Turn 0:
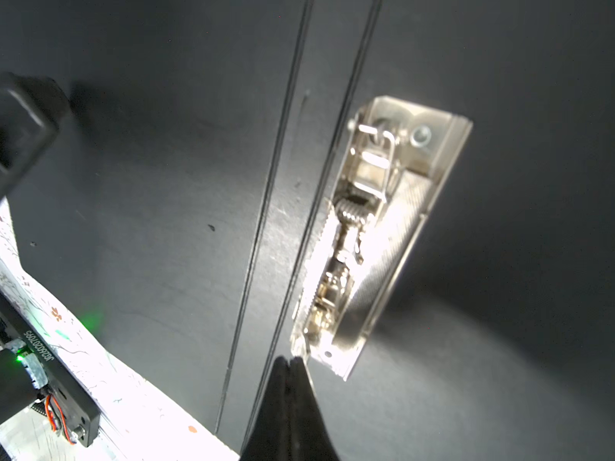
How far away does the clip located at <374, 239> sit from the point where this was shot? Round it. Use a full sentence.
From the viewpoint of this photo, the clip located at <374, 239> is 9 centimetres away.
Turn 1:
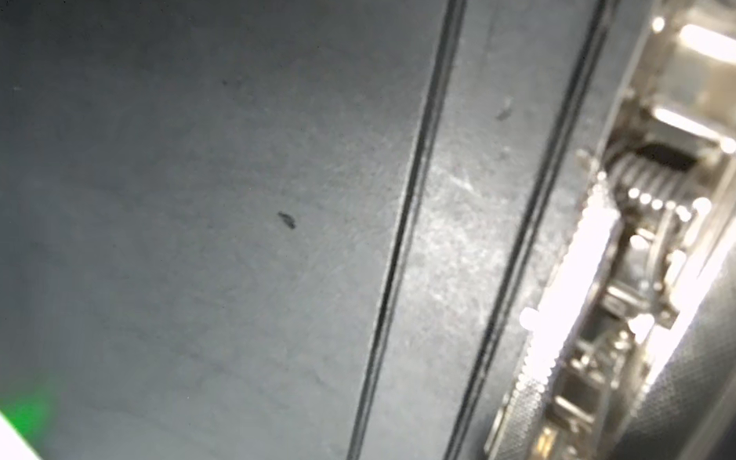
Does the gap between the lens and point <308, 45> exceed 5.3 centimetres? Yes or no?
Yes.
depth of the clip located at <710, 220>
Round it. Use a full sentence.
The estimated depth of the clip located at <710, 220> from the camera is 6 centimetres.
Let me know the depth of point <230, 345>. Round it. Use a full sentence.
The depth at point <230, 345> is 13 centimetres.
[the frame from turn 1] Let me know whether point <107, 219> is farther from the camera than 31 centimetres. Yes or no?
No.
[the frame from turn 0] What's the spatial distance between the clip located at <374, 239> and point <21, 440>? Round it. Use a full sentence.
From the clip located at <374, 239> to point <21, 440> it is 72 centimetres.
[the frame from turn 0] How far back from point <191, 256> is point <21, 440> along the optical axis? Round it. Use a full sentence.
The distance from the camera to point <21, 440> exceeds that to point <191, 256> by 30 centimetres.
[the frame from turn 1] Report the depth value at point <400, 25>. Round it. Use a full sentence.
The range from the camera to point <400, 25> is 8 centimetres.
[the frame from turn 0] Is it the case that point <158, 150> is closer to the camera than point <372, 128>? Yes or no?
No.
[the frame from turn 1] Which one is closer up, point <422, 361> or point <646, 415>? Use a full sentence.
Between point <422, 361> and point <646, 415>, the one that comes first in depth is point <646, 415>.
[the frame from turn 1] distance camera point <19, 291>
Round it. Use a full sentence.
Judging by eye, point <19, 291> is 18 centimetres from the camera.
